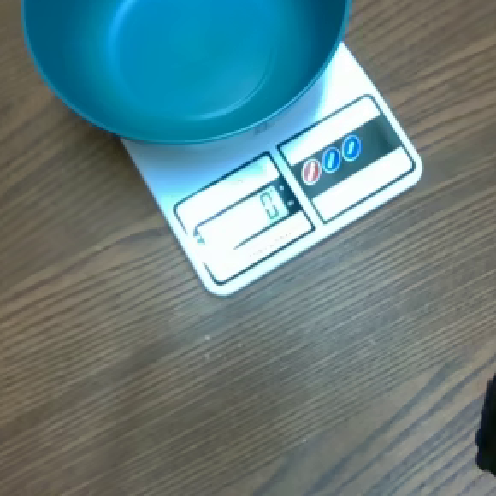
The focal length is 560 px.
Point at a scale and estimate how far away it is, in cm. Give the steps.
Position in the image: (257, 190)
Endpoints: (168, 223), (382, 101)
Apparent size = √((382 - 168)² + (223 - 101)²) = 246 px
Actual size ≈ 15.1 cm
Depth = focal length × actual size / apparent size = 560 × 15.1 / 246 = 34.4 cm
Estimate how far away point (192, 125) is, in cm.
33.1
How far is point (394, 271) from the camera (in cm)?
33.8
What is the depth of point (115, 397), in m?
0.330
